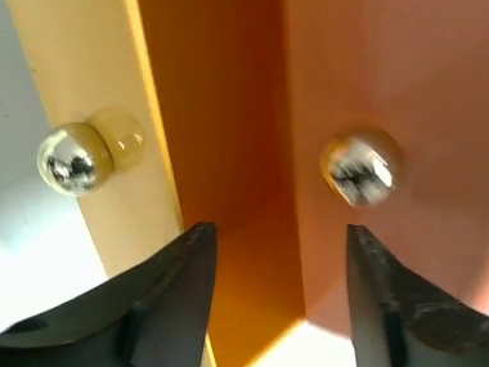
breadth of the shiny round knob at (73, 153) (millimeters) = 22
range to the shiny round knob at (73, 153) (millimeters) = 157
